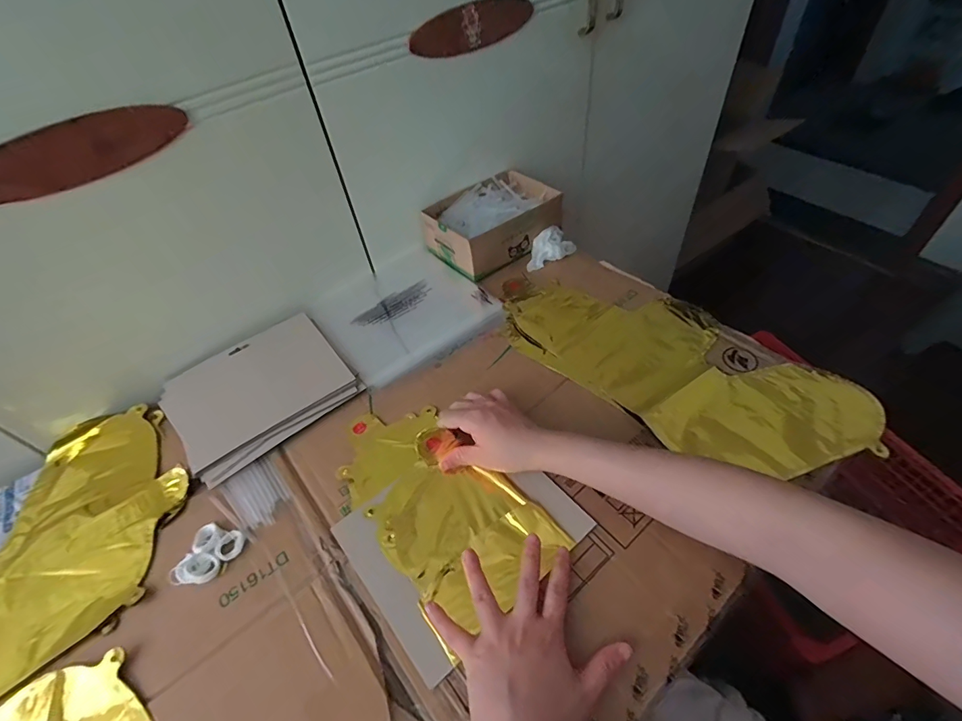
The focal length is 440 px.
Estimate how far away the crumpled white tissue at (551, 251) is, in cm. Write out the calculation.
Edge pixels: (526, 269), (575, 245)
Actual span ≈ 8.1 cm
Apparent span = √((575 − 526)² + (269 − 245)²) = 55 px
Distance from the camera = focal length × actual span / apparent span = 440 × 8.1 / 55 = 64.8 cm
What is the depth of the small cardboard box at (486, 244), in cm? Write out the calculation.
Edge pixels: (432, 253), (558, 190)
Actual span ≈ 22.0 cm
Apparent span = √((558 − 432)² + (253 − 190)²) = 141 px
Distance from the camera = focal length × actual span / apparent span = 440 × 22.0 / 141 = 68.7 cm
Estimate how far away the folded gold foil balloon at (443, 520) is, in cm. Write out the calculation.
Edge pixels: (351, 427), (516, 591)
Actual span ≈ 23.1 cm
Apparent span = √((516 − 351)² + (591 − 427)²) = 233 px
Distance from the camera = focal length × actual span / apparent span = 440 × 23.1 / 233 = 43.6 cm
